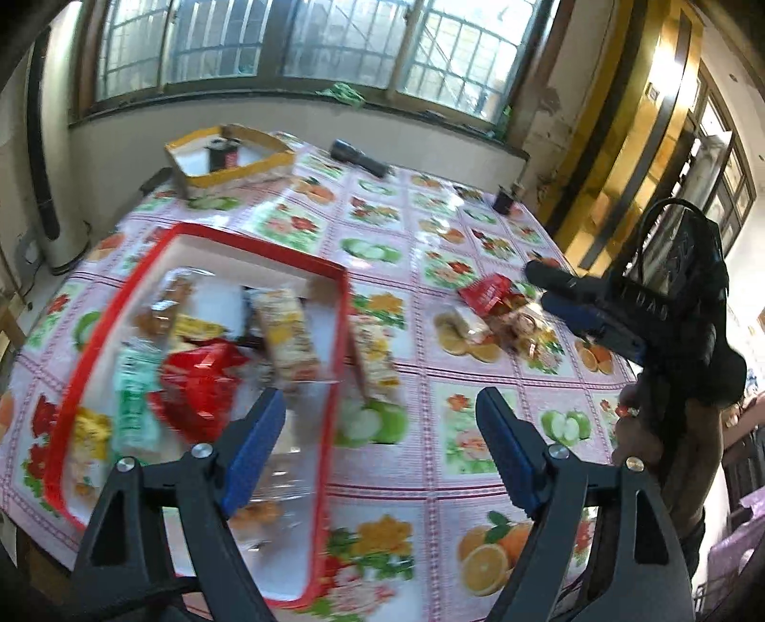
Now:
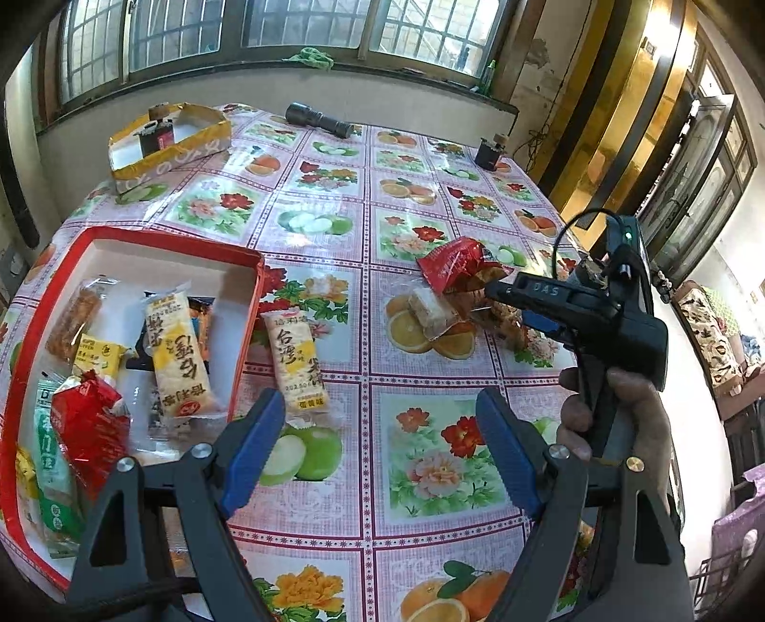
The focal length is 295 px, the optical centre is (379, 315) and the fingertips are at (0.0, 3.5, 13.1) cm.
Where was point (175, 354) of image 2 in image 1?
[292, 334]
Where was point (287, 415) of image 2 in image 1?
[369, 392]
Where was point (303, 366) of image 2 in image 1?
[380, 356]
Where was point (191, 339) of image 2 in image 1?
[304, 324]
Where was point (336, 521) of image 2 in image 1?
[406, 476]
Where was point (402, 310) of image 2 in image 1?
[446, 324]
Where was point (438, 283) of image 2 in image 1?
[478, 306]
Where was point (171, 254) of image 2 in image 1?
[260, 259]
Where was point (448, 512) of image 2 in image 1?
[488, 472]
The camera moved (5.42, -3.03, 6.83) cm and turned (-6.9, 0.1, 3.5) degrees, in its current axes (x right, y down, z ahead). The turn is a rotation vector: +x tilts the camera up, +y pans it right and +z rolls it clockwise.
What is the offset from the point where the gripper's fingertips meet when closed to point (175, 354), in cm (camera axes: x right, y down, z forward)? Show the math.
Same point in image 1: (292, 334)
Lens distortion: too large to triangulate
Estimated depth ~ 13.9 cm
Right of the camera ~ -11.8 cm
Down from the camera ~ 2.3 cm
Offset = (right, down, depth) - fingertips = (-11.8, 2.3, 13.9) - (0.0, 3.5, 13.1) = (-11.8, -1.2, 0.8) cm
Between the fingers? no
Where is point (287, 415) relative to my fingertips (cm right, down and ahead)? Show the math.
Same point in image 1: (369, 392)
Lens distortion: too large to triangulate
Estimated depth ~ 17.5 cm
Right of the camera ~ -5.9 cm
Down from the camera ~ 6.4 cm
Offset = (right, down, depth) - fingertips = (-5.9, 6.4, 17.5) - (0.0, 3.5, 13.1) = (-5.9, 2.9, 4.4) cm
Between the fingers? no
